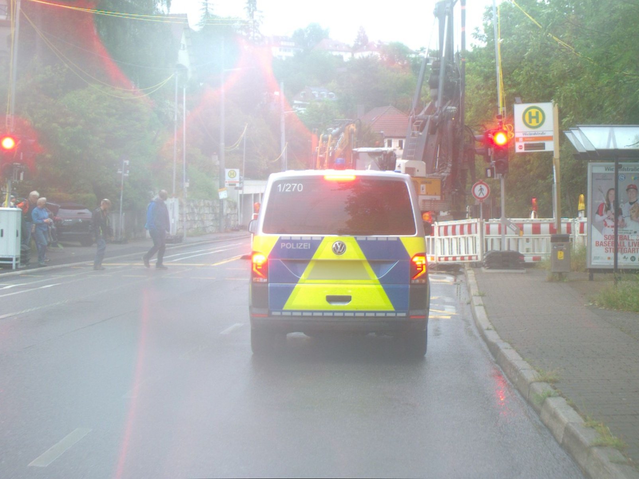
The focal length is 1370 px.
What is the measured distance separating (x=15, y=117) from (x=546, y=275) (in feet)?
52.1

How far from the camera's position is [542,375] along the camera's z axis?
1108 cm

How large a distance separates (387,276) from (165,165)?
49205mm

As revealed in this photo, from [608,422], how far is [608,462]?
1.24 meters

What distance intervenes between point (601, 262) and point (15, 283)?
1079 cm

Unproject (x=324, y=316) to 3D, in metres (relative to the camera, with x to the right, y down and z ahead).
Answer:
(0.05, 0.75, 13.52)

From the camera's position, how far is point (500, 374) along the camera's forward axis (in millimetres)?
12872

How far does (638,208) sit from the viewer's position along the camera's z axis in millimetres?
25655

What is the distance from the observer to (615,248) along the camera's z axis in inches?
1014

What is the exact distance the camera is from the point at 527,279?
1021 inches

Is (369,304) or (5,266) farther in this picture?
(5,266)

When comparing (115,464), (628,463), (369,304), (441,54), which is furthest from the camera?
(441,54)

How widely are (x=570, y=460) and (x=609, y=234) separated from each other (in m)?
17.8

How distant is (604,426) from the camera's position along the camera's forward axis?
28.4ft

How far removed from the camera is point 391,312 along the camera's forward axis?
13555 mm

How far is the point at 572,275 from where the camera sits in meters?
25.7

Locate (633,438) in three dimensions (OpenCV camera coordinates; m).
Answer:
(1.89, 1.19, 8.26)

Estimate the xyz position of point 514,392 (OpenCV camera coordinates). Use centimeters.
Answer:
(166, 130, 1173)

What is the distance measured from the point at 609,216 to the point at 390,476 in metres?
18.8

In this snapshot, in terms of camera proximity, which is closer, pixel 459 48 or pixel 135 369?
pixel 135 369

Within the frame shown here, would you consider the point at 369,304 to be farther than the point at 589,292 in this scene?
No

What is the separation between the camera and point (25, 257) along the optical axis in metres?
29.9

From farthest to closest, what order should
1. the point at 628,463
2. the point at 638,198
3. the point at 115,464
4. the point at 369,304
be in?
the point at 638,198 → the point at 369,304 → the point at 115,464 → the point at 628,463
